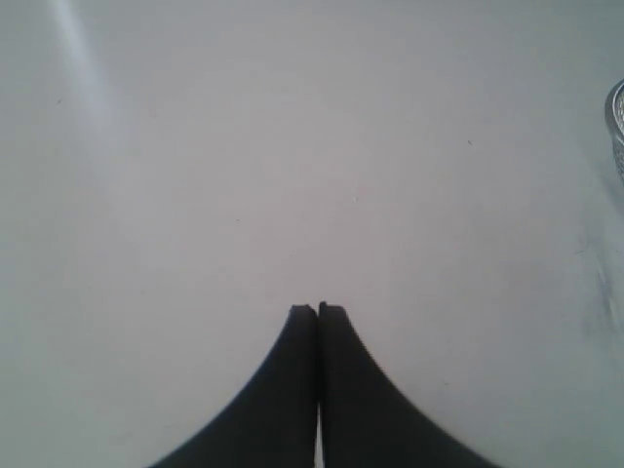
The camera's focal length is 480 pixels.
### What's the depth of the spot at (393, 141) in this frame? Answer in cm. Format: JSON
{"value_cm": 39.8}

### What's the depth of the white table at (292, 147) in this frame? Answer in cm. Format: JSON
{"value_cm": 38.8}

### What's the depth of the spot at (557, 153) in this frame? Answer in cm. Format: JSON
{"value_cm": 39.0}

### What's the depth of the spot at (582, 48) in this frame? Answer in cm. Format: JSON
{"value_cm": 54.1}

